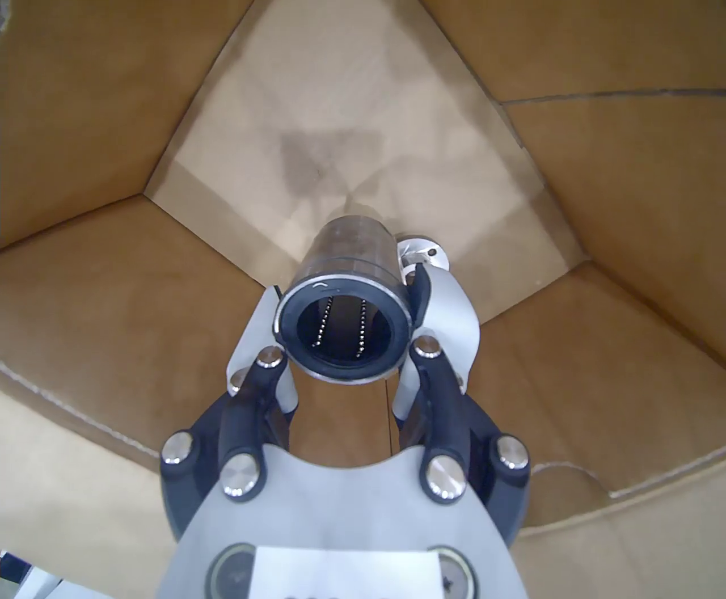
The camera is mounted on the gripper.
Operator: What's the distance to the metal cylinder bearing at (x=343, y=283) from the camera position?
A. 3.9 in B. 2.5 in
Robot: A
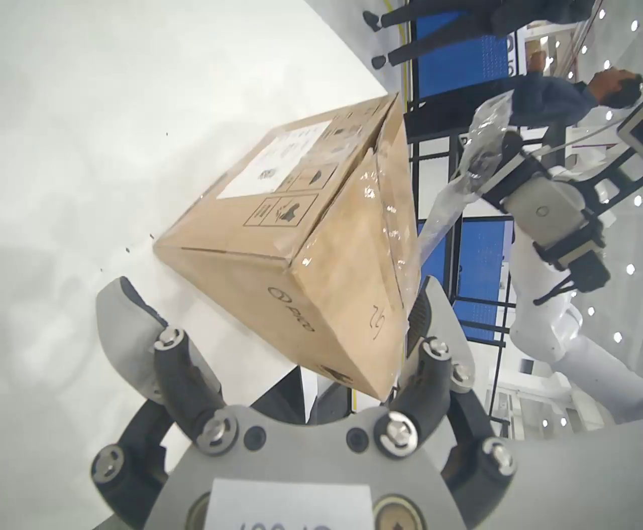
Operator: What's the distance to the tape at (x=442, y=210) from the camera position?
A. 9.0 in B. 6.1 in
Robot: A
